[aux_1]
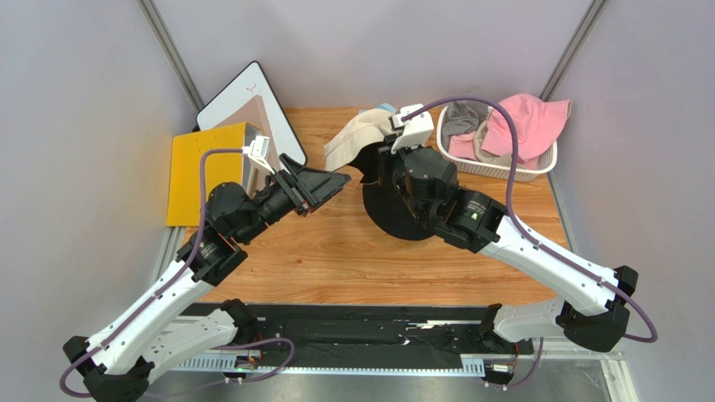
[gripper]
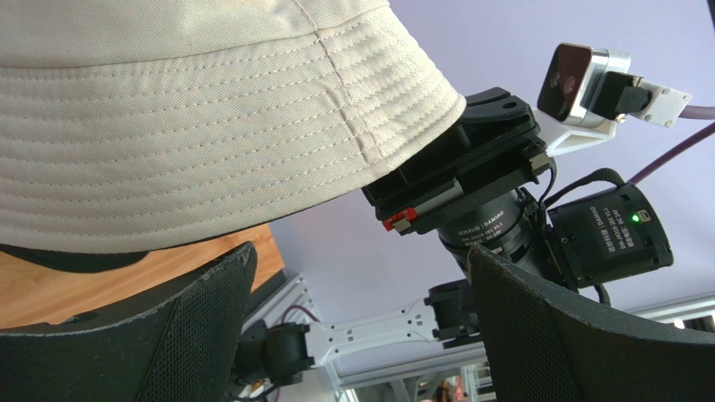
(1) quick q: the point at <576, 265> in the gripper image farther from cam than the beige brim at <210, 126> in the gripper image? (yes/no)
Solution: yes
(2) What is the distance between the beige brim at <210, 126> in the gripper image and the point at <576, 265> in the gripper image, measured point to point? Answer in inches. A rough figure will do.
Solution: Measured in 3D, the distance from the beige brim at <210, 126> in the gripper image to the point at <576, 265> in the gripper image is 9in.
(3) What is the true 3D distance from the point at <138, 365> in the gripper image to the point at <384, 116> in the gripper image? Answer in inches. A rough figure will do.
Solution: The Euclidean distance from the point at <138, 365> in the gripper image to the point at <384, 116> in the gripper image measures 5in.
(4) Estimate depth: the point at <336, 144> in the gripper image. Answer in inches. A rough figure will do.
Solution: Relative to the camera, the point at <336, 144> in the gripper image sits at a depth of 6in.
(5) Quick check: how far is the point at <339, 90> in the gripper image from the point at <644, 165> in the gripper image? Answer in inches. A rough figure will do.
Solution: The segment joining the point at <339, 90> in the gripper image and the point at <644, 165> in the gripper image has a length of 31in.
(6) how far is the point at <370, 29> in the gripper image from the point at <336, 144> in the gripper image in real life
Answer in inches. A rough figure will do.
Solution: The point at <370, 29> in the gripper image lies at a distance from the point at <336, 144> in the gripper image of about 2in.
